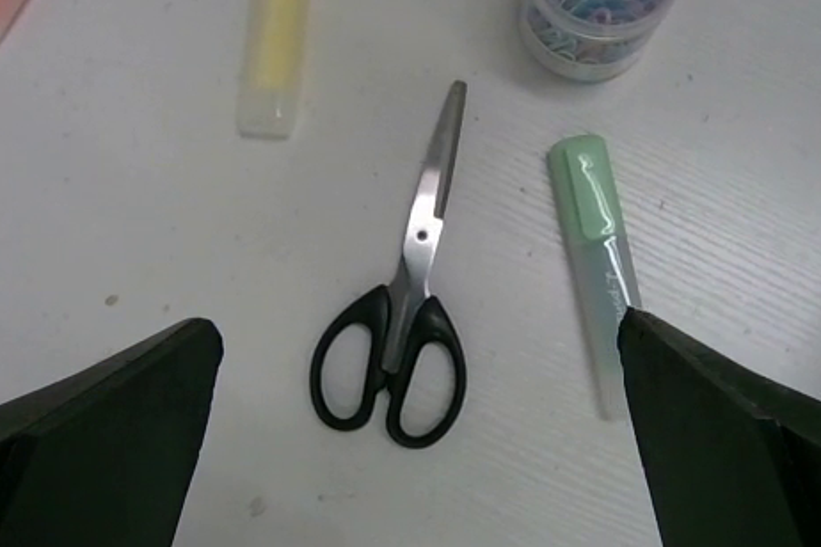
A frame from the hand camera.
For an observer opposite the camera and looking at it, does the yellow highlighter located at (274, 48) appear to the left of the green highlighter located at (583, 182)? no
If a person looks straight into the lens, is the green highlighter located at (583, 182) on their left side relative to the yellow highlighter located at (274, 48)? yes
